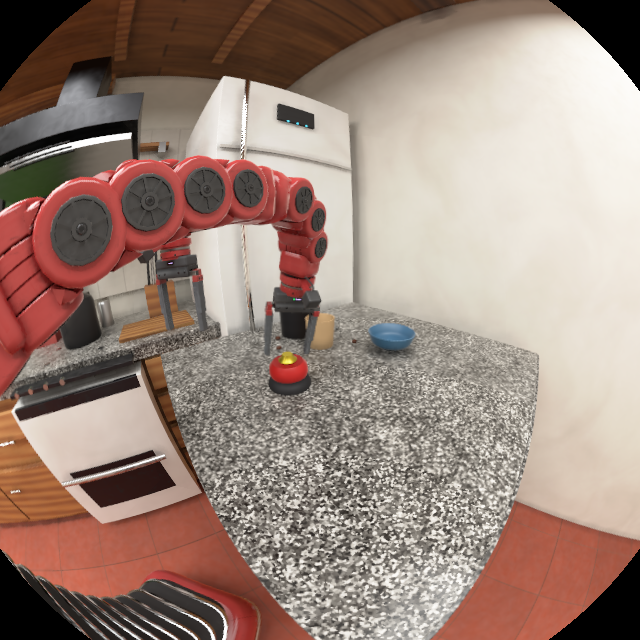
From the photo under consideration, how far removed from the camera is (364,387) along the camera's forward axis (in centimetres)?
53.0

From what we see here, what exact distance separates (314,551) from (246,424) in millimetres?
275

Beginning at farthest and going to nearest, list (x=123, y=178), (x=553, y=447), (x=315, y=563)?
(x=553, y=447) > (x=315, y=563) > (x=123, y=178)

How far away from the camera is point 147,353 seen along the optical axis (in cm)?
76.7

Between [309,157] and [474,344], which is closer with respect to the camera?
[474,344]

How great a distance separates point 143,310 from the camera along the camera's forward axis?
1286 millimetres

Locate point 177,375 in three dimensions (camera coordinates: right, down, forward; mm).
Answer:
(-401, 156, 571)

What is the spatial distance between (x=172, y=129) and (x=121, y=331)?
1.390 meters

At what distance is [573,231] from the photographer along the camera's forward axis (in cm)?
45.5

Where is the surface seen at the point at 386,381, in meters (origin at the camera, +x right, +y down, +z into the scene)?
(0.162, 0.150, 0.548)

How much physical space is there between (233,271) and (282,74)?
1775 mm

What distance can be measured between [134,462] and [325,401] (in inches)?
37.77

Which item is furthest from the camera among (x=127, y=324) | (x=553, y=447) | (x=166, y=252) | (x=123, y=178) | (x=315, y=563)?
(x=127, y=324)

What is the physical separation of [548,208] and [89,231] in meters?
1.138

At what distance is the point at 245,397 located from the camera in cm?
49.8

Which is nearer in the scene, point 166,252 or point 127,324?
point 166,252

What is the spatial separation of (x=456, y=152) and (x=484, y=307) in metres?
0.687

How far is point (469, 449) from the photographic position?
31.3 cm

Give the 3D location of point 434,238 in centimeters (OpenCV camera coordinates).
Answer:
(51.7, -36.8, 94.2)

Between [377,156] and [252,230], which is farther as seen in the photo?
[377,156]

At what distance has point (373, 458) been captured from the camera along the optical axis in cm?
33.3

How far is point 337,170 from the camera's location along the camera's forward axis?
103.3 centimetres

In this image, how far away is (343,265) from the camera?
3.976 ft
